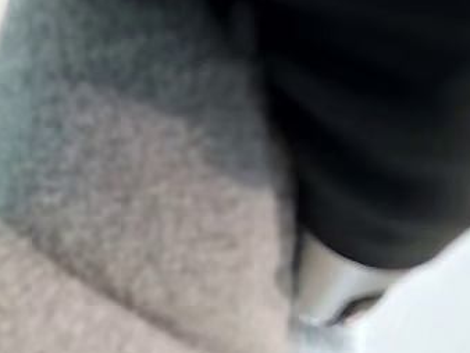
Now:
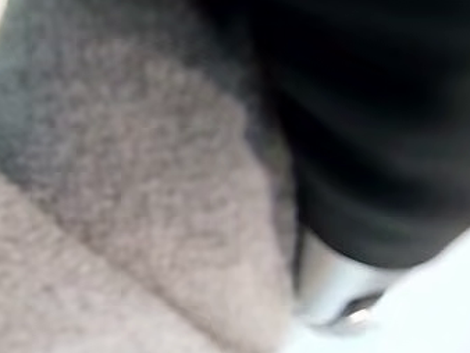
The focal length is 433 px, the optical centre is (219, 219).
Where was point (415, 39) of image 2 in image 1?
on the gripper
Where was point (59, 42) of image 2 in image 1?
moved
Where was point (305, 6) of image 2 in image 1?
on the gripper
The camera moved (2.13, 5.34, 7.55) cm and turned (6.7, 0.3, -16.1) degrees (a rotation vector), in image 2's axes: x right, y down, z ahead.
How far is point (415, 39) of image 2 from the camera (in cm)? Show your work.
Match in image 1: it moves with the camera, so can't triangulate
Depth by eye: about 4.9 cm
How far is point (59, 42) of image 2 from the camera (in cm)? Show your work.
Match in image 1: it moved, so can't triangulate
Depth by eye: about 7.0 cm
